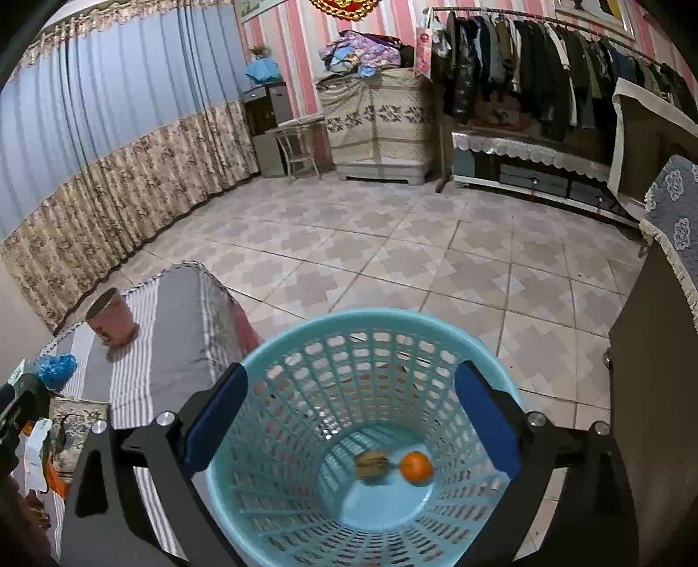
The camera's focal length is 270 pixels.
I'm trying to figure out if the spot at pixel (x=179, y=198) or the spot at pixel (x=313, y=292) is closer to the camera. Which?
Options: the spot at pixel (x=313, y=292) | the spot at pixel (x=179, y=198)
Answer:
the spot at pixel (x=313, y=292)
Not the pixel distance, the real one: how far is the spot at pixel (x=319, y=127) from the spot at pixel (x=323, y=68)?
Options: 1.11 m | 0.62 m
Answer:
0.62 m
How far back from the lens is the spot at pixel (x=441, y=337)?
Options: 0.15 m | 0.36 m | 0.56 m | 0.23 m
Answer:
0.23 m
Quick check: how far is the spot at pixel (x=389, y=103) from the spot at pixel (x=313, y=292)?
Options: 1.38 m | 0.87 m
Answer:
1.38 m
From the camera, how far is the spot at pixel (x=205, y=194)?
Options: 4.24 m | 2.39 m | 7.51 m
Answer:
2.39 m
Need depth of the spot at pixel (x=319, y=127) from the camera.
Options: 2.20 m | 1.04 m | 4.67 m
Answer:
2.20 m
